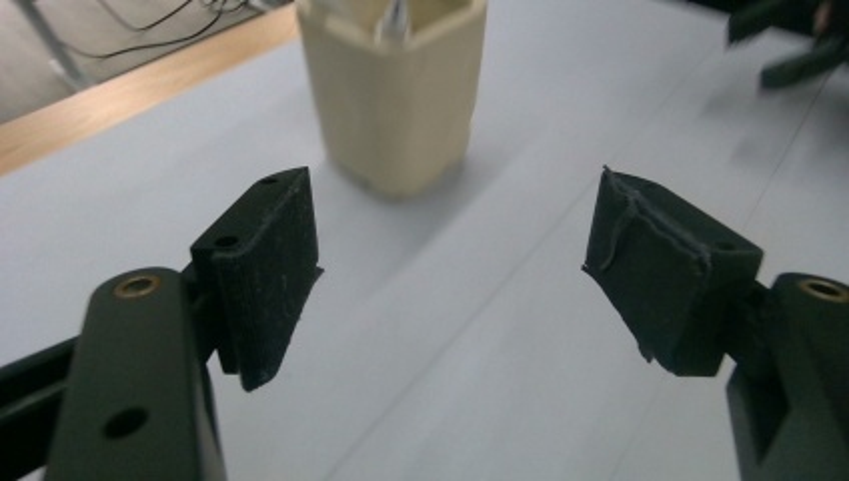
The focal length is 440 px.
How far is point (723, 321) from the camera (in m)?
0.077
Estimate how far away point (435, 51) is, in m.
0.207
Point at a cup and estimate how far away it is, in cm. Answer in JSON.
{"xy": [395, 85], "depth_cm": 20.7}
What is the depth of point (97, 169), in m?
0.293
